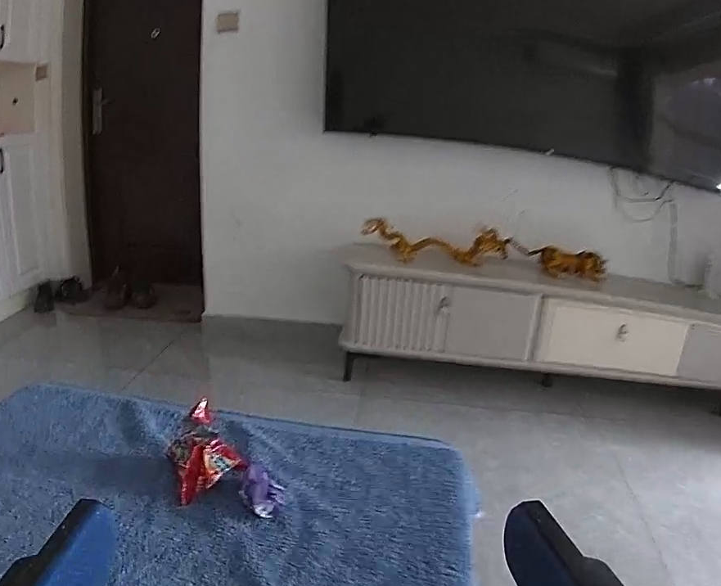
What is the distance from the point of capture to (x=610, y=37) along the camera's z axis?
147.8 centimetres

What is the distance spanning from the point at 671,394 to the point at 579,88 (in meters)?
1.22

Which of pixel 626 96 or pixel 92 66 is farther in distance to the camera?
pixel 92 66

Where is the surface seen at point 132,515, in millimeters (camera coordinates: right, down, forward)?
(-206, 197, 390)

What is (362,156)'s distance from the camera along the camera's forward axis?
1.72 meters

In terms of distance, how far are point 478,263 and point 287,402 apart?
0.78m

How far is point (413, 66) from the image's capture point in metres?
1.58

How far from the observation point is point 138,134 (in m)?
2.39

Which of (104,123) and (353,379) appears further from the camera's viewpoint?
(104,123)

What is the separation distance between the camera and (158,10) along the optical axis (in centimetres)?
218.6

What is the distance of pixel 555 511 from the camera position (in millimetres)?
1094

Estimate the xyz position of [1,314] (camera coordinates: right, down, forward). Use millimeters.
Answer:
(-1760, 47, 2032)

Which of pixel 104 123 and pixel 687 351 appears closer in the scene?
pixel 687 351

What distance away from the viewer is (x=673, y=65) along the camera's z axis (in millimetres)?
1467

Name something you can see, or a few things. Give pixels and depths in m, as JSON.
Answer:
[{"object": "crumpled red wrapper", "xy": [202, 456], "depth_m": 0.423}, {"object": "smaller purple wrapper", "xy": [262, 489], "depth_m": 0.406}, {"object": "white TV cabinet", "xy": [565, 329], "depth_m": 1.572}, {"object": "dark door", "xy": [147, 116], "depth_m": 2.355}, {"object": "wall-mounted TV", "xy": [524, 42], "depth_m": 1.523}]

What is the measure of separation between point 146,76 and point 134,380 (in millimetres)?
1640

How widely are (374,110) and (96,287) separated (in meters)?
1.88

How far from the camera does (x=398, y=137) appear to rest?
66.52 inches
